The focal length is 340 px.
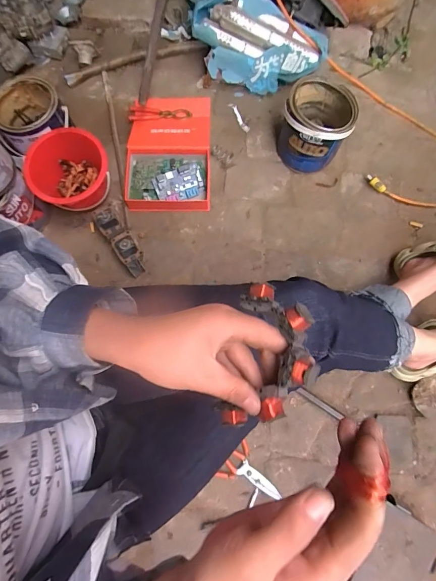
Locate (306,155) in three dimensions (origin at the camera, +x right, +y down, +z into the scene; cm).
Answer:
(21.2, -32.5, 82.4)

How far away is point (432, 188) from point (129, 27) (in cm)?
97.3

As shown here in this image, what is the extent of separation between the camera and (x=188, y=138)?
0.895 meters

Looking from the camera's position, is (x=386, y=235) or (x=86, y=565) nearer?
(x=86, y=565)

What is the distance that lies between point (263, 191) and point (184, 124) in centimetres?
28.5

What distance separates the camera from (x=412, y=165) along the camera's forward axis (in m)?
0.874

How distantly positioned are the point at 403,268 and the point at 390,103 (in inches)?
19.28

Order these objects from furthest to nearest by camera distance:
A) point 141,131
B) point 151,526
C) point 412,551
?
point 141,131
point 412,551
point 151,526

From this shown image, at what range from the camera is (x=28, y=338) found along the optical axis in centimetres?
27.5

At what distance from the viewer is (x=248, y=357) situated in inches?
11.63

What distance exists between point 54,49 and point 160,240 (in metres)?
0.672

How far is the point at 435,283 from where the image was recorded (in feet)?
2.267

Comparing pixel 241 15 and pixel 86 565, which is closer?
pixel 86 565

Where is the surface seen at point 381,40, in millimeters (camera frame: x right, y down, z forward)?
(457, -701, 956)

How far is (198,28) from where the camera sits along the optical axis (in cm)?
87.1

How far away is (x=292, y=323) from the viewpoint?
0.265 m

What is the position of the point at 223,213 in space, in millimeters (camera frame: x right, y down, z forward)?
(15, -196, 871)

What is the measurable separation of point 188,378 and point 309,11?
1011 mm

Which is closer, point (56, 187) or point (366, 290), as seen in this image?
point (366, 290)

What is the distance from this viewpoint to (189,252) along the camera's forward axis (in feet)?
2.783

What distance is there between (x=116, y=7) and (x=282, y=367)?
122.0 centimetres

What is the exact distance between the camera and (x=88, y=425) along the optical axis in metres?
0.389

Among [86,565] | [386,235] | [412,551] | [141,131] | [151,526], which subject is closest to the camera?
[86,565]
